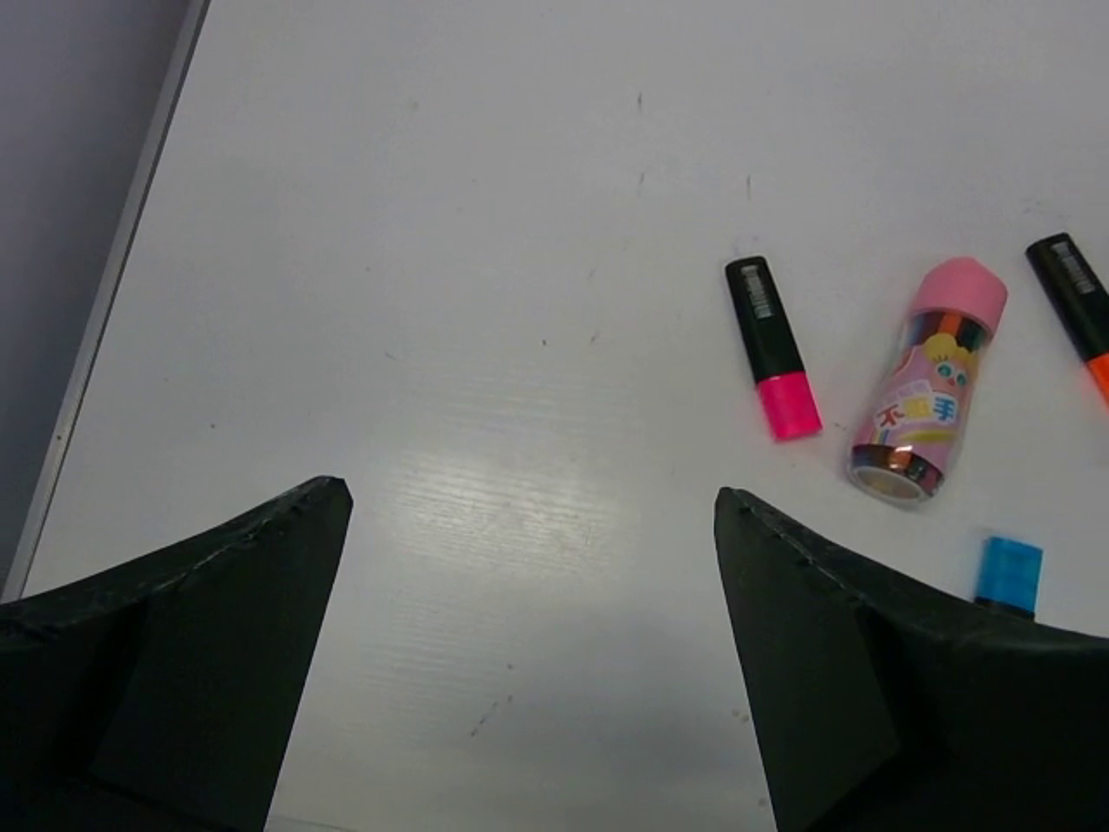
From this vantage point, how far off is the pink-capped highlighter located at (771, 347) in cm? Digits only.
36.7
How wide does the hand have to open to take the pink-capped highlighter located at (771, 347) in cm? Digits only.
2.5
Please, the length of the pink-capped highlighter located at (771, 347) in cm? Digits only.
10.5
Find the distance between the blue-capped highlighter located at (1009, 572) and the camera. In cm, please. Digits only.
33.5
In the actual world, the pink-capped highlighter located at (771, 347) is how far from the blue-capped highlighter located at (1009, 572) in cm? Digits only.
16.2
